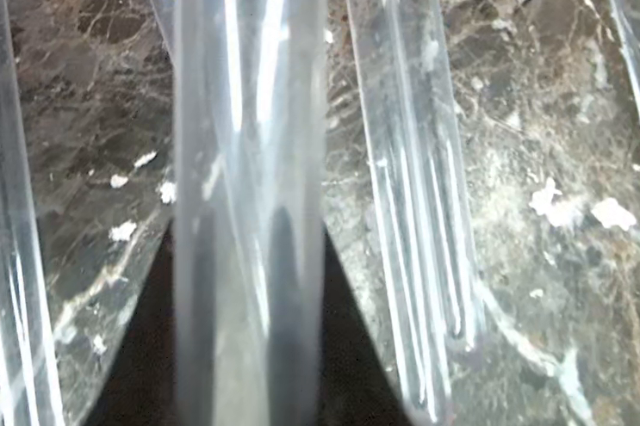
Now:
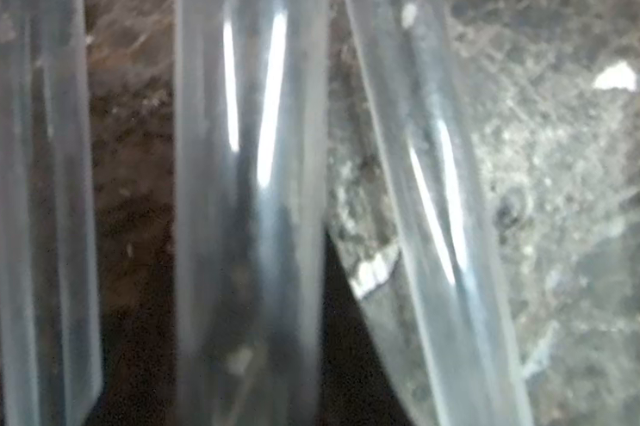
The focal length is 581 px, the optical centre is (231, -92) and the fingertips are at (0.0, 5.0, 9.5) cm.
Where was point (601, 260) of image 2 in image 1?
[327, 142]
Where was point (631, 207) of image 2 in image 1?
[341, 109]
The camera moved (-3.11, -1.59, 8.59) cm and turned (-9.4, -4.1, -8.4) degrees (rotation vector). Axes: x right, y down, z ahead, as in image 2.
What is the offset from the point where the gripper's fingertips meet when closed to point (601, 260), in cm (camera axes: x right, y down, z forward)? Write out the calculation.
Same point in image 1: (327, 142)
Lens distortion: small
With the camera's turn undone = (327, 142) rotated by (9.4, 4.1, 8.4) degrees = (337, 53)
Parallax in x = 337 - 601 = -264 px
Pixels from centre = 337 - 231 = 106 px
Depth = (focal length * move right - pixels from centre * move ahead) / parallax = (581 * (-3.11) - 106 * 8.59) / (-264) = (-1806.91 - 910.54) / (-264) = -2717.45 / (-264) = 10.3 cm
Right of the camera ~ 6.6 cm
Down from the camera ~ 5.9 cm
Offset = (right, down, depth) - fingertips = (6.6, 5.9, 10.3) - (0.0, 5.0, 9.5) = (6.6, 0.9, 0.8) cm
Between the fingers? no
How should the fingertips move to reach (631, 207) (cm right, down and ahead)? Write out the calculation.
Same point in image 1: (341, 109)
Lens distortion: small
With the camera's turn undone = (341, 109) rotated by (9.4, 4.1, 8.4) degrees = (356, 26)
Parallax in x = 356 - 631 = -275 px
Pixels from centre = 356 - 231 = 125 px
Depth = (focal length * move right - pixels from centre * move ahead) / parallax = (581 * (-3.11) - 125 * 8.59) / (-275) = (-1806.91 - 1073.75) / (-275) = -2880.66 / (-275) = 10.5 cm
Right of the camera ~ 7.3 cm
Down from the camera ~ 5.1 cm
Offset = (right, down, depth) - fingertips = (7.3, 5.1, 10.5) - (0.0, 5.0, 9.5) = (7.3, 0.1, 1.0) cm
Between the fingers? no
